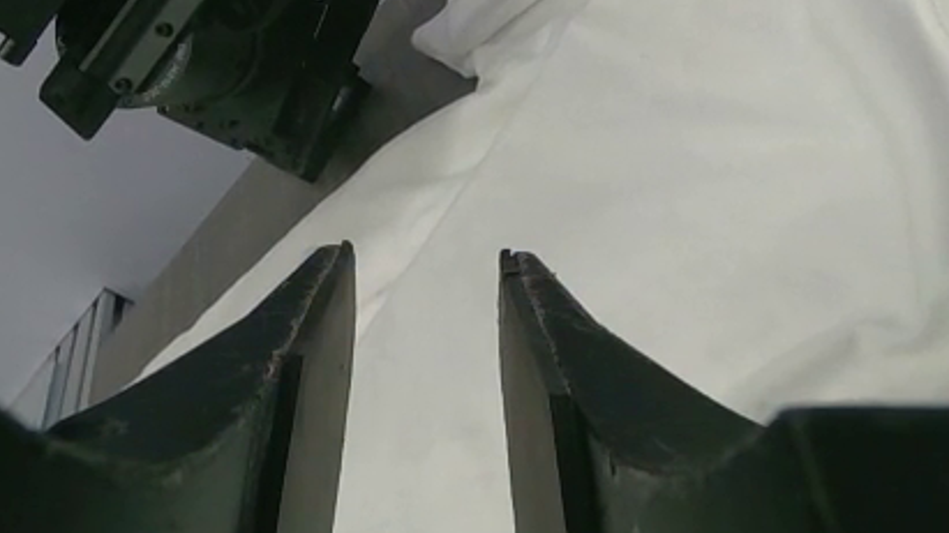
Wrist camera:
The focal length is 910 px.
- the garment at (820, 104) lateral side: Right
